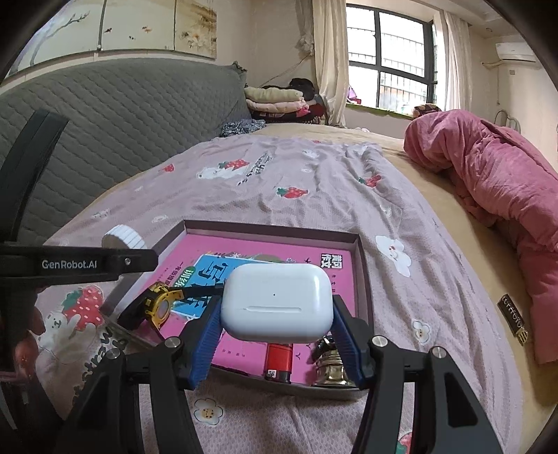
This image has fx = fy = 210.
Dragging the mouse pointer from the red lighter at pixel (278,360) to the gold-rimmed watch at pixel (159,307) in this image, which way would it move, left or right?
Left
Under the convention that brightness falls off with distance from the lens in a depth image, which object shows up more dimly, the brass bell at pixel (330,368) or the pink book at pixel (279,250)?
The pink book
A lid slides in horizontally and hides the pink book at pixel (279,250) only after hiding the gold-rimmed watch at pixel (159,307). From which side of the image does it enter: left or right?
Left
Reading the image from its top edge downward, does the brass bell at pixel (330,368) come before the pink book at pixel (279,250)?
No
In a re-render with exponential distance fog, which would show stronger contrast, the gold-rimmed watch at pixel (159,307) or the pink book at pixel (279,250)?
The gold-rimmed watch
